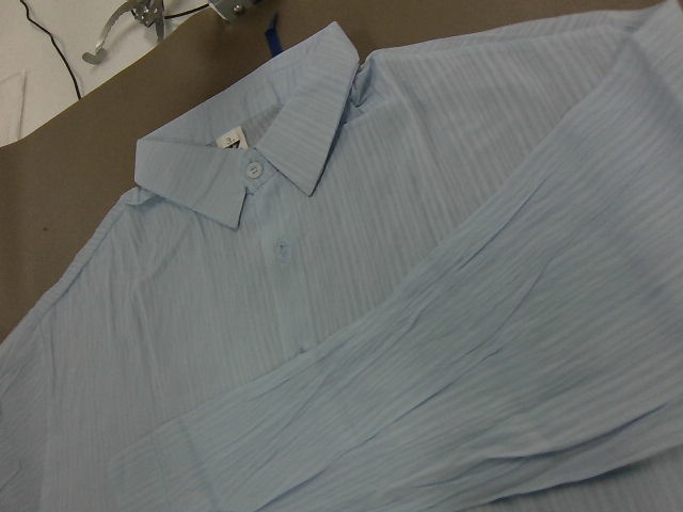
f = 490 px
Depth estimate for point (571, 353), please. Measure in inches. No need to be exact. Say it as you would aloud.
Ten inches

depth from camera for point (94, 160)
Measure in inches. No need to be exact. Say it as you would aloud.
Eighteen inches

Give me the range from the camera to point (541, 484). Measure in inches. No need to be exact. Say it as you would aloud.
Ten inches

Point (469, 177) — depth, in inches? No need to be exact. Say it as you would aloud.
Twelve inches

